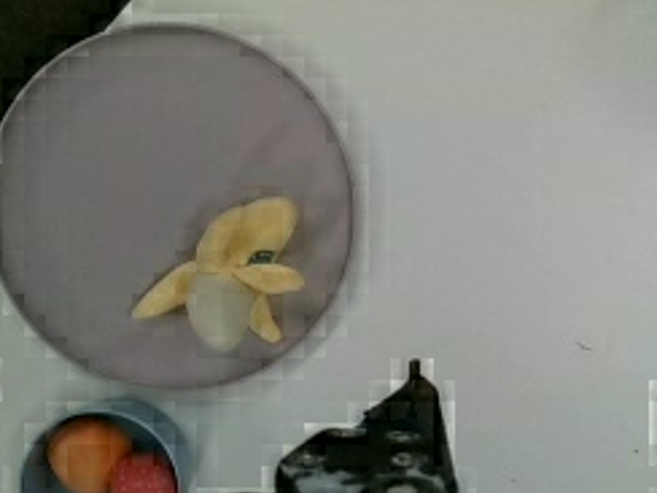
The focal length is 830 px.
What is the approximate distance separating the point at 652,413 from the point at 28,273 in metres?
0.415

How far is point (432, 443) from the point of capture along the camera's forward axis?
0.129 metres

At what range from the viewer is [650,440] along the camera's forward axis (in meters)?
0.526

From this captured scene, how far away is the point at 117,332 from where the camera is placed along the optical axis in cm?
55.5

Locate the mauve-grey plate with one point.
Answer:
(98,152)

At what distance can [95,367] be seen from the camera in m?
0.553

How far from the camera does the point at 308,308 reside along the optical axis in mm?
545

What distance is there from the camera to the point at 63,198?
555 mm

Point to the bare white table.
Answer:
[561, 192]

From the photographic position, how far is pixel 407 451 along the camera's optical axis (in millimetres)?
125

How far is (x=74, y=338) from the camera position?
0.554m

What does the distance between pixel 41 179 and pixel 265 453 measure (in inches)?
9.03

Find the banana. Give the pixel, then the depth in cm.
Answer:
[230, 281], 53.3 cm

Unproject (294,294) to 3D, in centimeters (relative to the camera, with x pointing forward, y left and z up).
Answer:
(54.7, 2.2, -3.2)

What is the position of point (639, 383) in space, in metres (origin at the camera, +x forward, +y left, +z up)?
(0.528, -0.203, -0.090)
